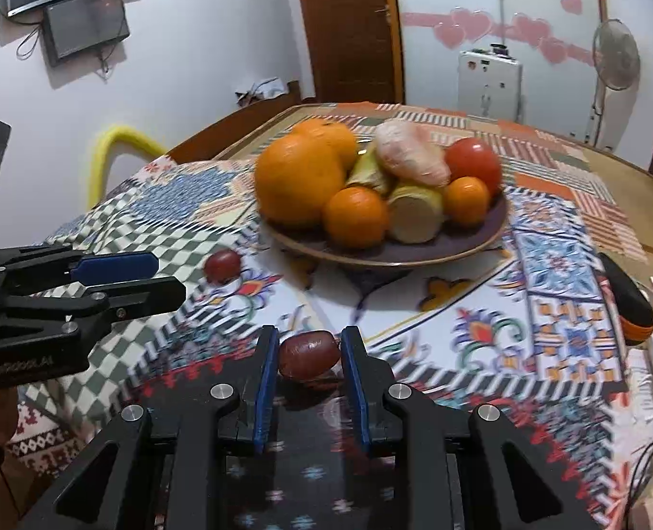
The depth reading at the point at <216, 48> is 140.2cm.
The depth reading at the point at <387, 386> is 8.3cm.
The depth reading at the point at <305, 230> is 19.2cm.
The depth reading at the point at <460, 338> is 14.2cm.
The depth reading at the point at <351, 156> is 22.2cm.
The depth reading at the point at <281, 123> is 108.5cm.
